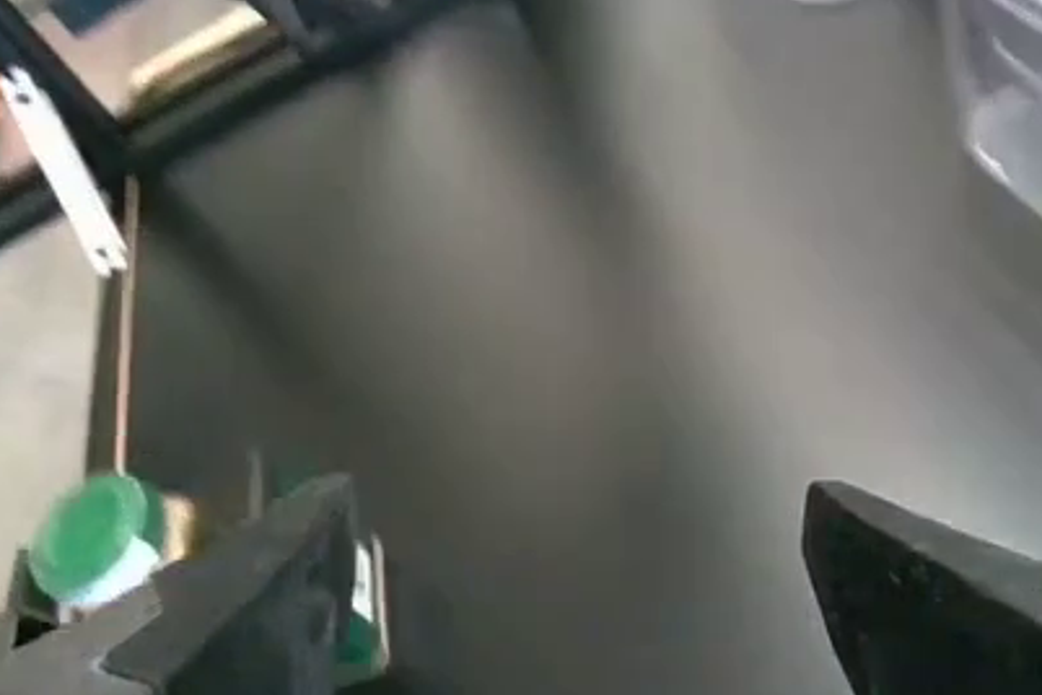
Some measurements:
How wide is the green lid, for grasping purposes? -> 51 millimetres
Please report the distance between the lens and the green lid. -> 280 millimetres
